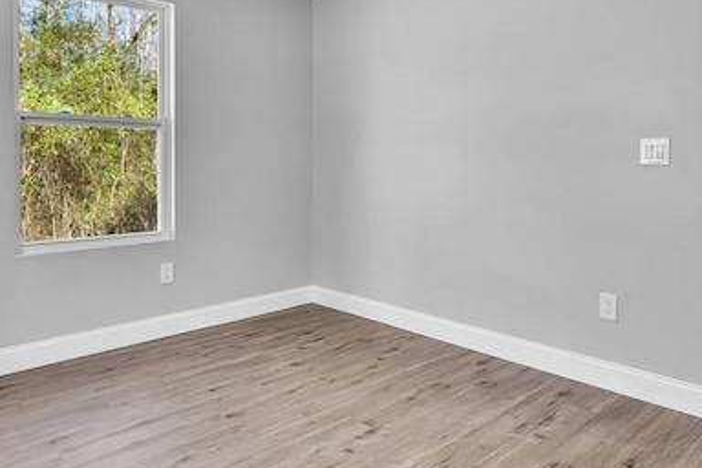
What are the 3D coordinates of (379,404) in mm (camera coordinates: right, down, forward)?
(137, 793, 2754)

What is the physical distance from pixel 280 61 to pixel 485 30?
166 centimetres

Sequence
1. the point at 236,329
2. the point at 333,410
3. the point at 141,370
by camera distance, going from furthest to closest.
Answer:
the point at 236,329, the point at 141,370, the point at 333,410

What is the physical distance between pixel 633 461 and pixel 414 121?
7.57ft

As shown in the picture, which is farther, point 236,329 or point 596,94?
point 236,329

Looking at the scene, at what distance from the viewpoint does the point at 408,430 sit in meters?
2.50

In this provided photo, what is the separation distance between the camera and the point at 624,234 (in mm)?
2772

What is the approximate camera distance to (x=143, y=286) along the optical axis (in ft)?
12.1

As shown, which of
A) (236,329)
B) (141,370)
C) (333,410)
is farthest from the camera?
(236,329)

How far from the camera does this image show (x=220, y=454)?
233 centimetres

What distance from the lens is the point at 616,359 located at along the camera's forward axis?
2864 mm

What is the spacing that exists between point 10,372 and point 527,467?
8.75 feet

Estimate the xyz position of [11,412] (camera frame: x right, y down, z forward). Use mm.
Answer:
(-1538, 796, 2707)

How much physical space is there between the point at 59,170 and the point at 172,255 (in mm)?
867

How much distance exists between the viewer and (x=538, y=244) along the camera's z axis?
313 cm

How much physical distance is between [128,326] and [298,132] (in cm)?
186

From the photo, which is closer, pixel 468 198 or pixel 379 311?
pixel 468 198

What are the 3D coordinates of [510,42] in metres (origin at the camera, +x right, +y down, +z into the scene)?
(0.92, -1.10, 3.12)

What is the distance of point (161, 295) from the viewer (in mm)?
3768

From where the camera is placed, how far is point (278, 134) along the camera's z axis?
14.1 ft

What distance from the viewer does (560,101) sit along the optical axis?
2948 millimetres

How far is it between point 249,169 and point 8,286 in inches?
65.8

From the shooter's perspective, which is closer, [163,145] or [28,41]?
[28,41]
